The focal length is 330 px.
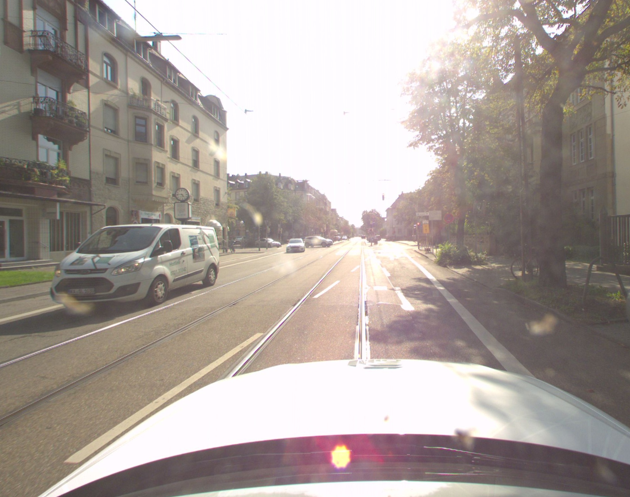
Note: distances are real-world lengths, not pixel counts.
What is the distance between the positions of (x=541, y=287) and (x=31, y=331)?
10670 mm

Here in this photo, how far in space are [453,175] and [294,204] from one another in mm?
66312

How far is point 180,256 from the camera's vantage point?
373 inches

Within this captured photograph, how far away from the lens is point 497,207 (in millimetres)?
18390

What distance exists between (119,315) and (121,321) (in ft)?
2.01

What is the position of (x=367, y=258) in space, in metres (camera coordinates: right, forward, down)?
(3.70, 22.09, 0.67)

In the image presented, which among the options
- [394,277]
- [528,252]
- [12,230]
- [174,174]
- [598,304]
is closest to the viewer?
[598,304]

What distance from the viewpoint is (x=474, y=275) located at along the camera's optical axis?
12.3 metres

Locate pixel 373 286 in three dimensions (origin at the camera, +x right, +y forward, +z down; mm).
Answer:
(1841, 9911, 1134)

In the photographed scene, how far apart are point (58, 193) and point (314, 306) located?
785 inches

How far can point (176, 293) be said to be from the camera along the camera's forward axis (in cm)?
919

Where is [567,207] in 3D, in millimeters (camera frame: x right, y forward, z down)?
(17114, 19577, -2673)

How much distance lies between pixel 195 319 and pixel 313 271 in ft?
27.1

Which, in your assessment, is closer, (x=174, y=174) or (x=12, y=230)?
(x=12, y=230)

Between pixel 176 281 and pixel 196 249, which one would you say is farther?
pixel 196 249

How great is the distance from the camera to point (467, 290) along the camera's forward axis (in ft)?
29.8

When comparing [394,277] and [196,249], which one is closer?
[196,249]

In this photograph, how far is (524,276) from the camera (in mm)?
8565

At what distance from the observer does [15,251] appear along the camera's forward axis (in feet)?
66.7

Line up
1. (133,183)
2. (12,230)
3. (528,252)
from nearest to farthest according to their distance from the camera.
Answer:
(528,252) → (12,230) → (133,183)

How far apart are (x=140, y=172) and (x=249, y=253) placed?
12.8 m

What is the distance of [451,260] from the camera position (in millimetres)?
16450

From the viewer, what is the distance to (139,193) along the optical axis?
26.9m
